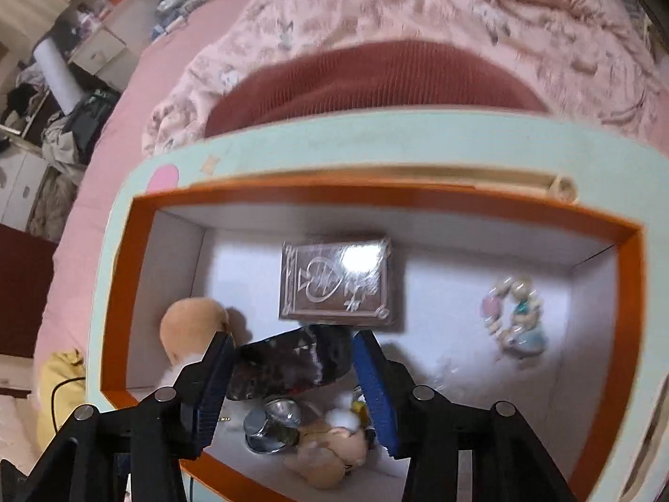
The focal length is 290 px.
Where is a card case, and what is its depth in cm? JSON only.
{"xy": [335, 280], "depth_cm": 14.1}
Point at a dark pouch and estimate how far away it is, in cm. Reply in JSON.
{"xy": [288, 363], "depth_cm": 12.6}
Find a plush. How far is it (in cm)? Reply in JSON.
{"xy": [194, 325], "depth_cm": 16.8}
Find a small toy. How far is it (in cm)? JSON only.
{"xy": [330, 452], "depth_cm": 10.4}
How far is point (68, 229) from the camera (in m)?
0.796
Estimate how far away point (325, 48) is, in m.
0.372
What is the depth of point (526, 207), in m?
0.073
